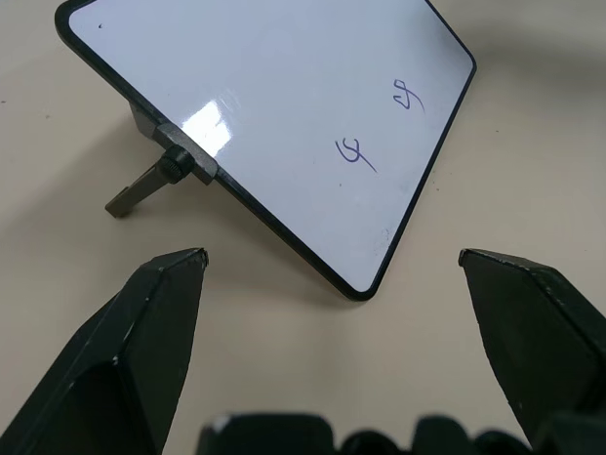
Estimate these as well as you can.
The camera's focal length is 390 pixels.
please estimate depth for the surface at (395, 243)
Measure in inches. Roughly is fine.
8 in

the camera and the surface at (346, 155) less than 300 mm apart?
Yes

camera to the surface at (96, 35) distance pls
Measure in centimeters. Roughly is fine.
15 cm

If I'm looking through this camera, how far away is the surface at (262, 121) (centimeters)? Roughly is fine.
18 cm

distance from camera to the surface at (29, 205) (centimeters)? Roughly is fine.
23 cm

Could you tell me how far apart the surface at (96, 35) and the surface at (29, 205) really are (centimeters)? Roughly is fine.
13 cm

